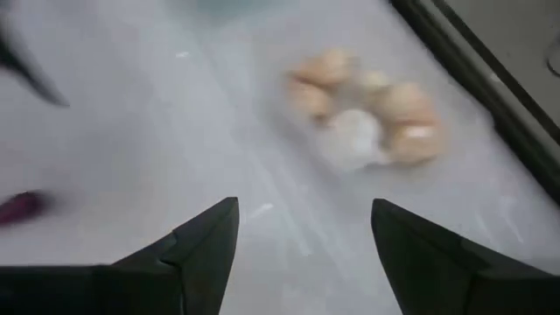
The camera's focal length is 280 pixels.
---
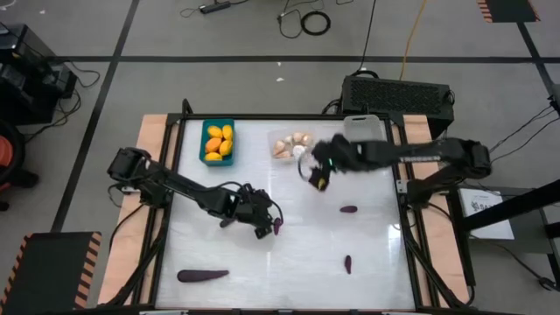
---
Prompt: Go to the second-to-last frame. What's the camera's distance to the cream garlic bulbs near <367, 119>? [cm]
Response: Around 24.1 centimeters.

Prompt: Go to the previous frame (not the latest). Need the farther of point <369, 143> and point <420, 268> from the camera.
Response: Point <369, 143>.

